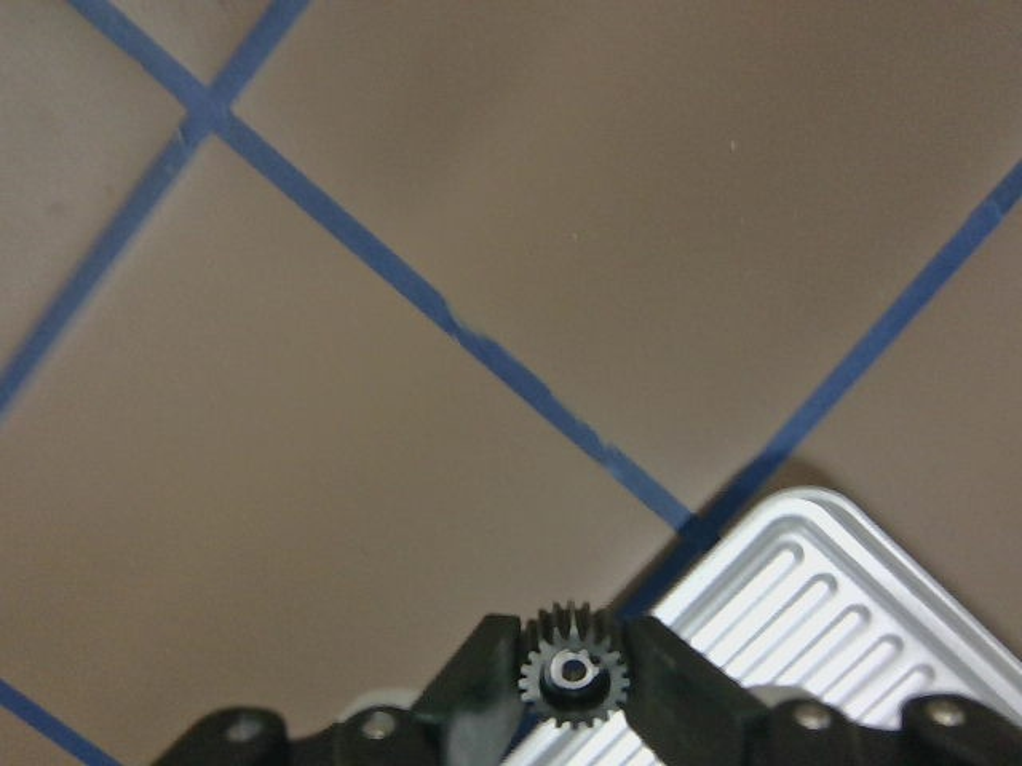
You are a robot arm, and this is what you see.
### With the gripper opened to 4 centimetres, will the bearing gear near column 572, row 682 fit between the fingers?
Yes.

